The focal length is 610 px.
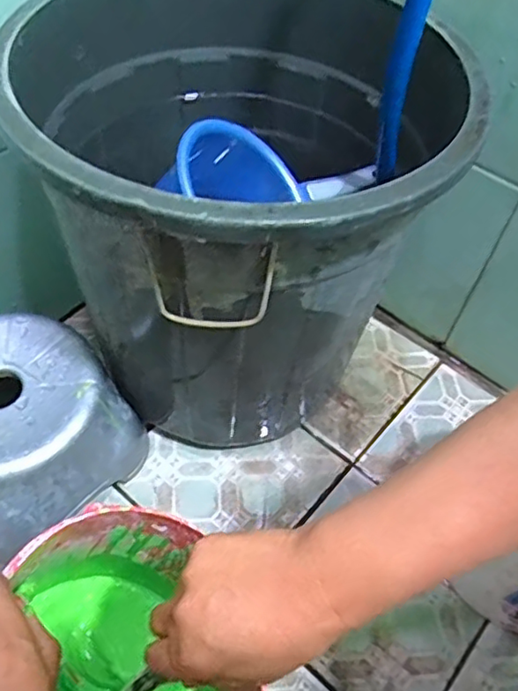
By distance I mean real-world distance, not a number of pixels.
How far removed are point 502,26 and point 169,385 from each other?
445 millimetres

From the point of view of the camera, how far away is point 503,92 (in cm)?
56.7

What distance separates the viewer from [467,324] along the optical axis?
75.6cm

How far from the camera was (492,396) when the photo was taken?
30.02 inches

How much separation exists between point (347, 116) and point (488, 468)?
47.4 cm

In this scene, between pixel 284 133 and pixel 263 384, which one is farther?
pixel 284 133

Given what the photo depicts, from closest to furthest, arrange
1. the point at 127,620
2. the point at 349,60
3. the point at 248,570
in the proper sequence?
the point at 248,570 → the point at 127,620 → the point at 349,60

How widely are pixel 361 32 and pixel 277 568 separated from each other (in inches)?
20.40

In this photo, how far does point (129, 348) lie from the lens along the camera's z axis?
58.0 cm

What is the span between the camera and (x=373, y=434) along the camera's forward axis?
0.716m

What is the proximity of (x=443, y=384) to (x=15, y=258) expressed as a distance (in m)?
0.534

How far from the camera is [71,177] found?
0.379 m

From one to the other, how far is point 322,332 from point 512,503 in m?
0.275

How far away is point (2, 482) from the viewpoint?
0.522m

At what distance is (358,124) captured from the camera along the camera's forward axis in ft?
2.146

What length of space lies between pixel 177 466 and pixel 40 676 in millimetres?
383

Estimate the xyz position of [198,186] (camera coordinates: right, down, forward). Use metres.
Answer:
(-0.052, -0.137, 0.530)

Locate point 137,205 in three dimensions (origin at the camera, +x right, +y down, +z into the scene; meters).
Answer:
(-0.073, -0.084, 0.370)

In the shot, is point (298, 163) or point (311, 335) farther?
point (298, 163)

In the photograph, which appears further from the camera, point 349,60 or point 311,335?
point 349,60

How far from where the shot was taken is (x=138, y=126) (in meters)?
0.666

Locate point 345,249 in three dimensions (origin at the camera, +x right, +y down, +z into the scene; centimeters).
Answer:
(6.1, -6.7, 43.3)

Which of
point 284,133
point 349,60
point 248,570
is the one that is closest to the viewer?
point 248,570
